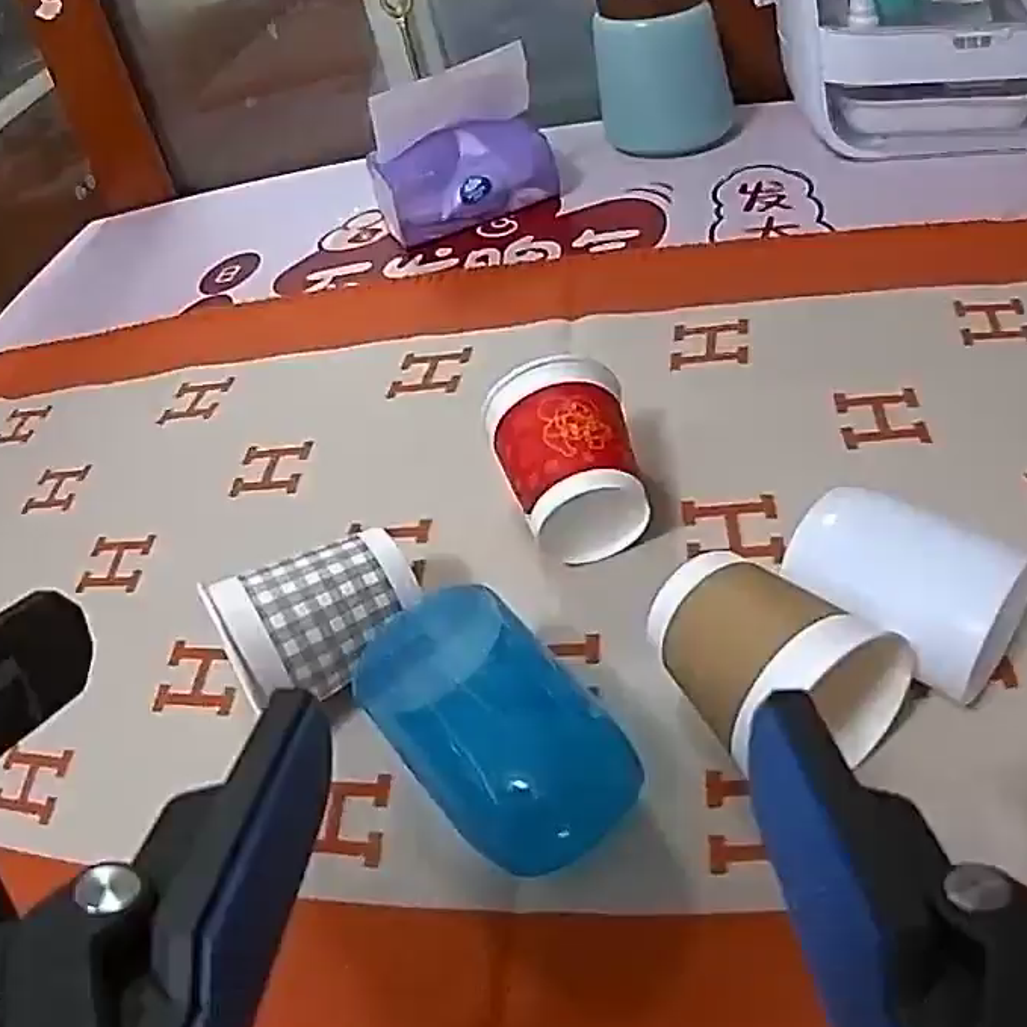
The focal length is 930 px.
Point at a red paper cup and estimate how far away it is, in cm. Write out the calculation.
Pixel: (555, 425)
Edges: (540, 360), (592, 560)
Size in the image = sqrt((592 - 540)^2 + (560 - 360)^2) = 207 px
Physical size ≈ 9.6 cm
Depth = focal length * physical size / size in the image = 930 * 9.6 / 207 = 43.1 cm
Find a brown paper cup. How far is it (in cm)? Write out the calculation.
Pixel: (741, 637)
Edges: (727, 747), (809, 594)
Size in the image = sqrt((809 - 727)^2 + (747 - 594)^2) = 174 px
Physical size ≈ 6.0 cm
Depth = focal length * physical size / size in the image = 930 * 6.0 / 174 = 32.1 cm
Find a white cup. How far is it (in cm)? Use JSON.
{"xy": [893, 561], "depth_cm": 32.6}
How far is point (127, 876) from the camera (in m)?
0.080
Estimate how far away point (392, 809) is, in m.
0.351
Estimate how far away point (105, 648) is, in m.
0.448
